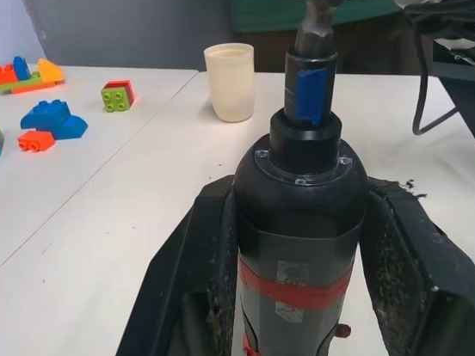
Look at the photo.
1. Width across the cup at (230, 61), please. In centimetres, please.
5.5 centimetres
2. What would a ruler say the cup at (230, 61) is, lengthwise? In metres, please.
0.100 metres
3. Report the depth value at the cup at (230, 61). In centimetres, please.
40.0 centimetres
